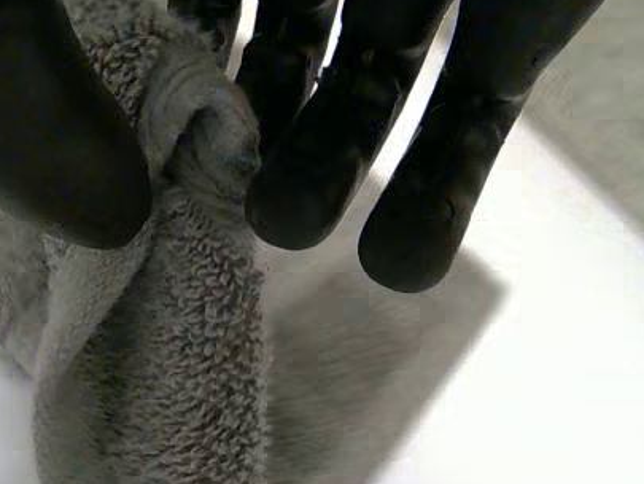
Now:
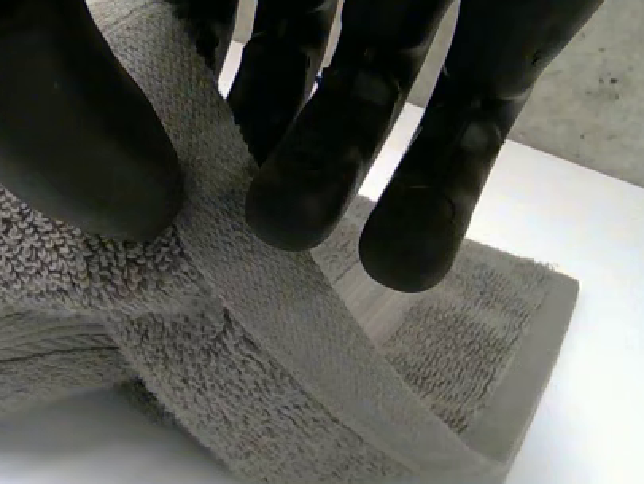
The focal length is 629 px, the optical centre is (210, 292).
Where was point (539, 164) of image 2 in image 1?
[561, 177]
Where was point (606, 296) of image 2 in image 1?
[581, 360]
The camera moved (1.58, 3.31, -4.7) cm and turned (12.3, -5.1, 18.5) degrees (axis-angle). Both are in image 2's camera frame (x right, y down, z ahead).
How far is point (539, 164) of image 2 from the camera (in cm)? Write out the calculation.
In image 1: (561, 177)
Lens distortion: small
Without the rotation = (561, 177) rotated by (-12.3, 5.1, -18.5) degrees = (588, 193)
Parallax in x = 588 - 539 = 49 px
Pixels from centre = 588 - 210 = 378 px
Depth = (focal length * move right - pixels from centre * move ahead) / parallax = (629 * 1.58 - 378 * (-4.7)) / 49 = (993.82 - (-1776.6)) / 49 = 2770.42 / 49 = 56.5 cm
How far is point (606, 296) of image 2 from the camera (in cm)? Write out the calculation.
In image 1: (581, 360)
Lens distortion: small
Without the rotation = (581, 360) rotated by (-12.3, 5.1, -18.5) degrees = (697, 363)
Parallax in x = 697 - 606 = 91 px
Pixels from centre = 697 - 210 = 487 px
Depth = (focal length * move right - pixels from centre * move ahead) / parallax = (629 * 1.58 - 487 * (-4.7)) / 91 = (993.82 - (-2288.9)) / 91 = 3282.72 / 91 = 36.1 cm
